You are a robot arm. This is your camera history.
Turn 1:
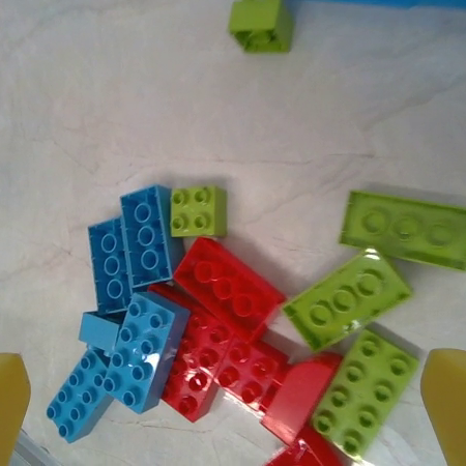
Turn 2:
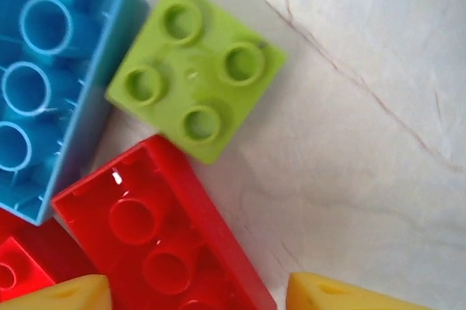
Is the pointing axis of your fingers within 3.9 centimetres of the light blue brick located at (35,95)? no
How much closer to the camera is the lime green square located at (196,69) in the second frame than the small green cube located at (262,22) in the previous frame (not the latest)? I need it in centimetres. 16.0 centimetres
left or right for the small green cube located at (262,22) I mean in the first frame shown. right
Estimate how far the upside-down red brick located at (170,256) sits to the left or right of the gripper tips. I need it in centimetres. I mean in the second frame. 0.7 centimetres left
